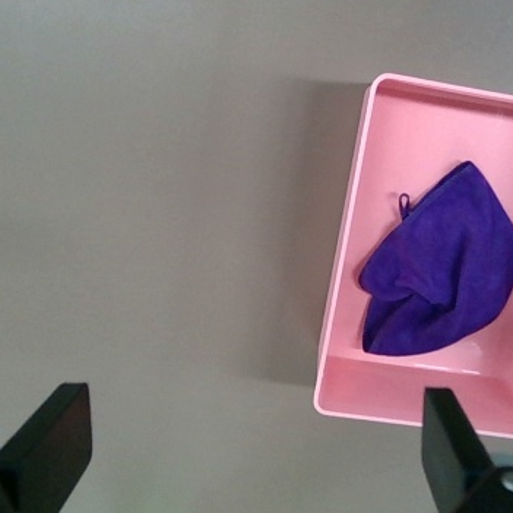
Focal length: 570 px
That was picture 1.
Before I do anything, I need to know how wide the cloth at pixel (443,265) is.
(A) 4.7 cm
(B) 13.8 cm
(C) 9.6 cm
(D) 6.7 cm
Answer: B
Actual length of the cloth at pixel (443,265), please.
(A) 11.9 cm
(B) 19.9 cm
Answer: B
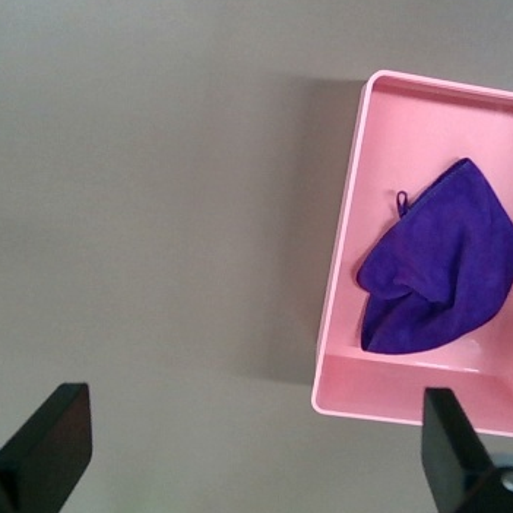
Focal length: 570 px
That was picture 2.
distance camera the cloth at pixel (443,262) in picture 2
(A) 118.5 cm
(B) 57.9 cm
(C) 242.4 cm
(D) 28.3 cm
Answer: B
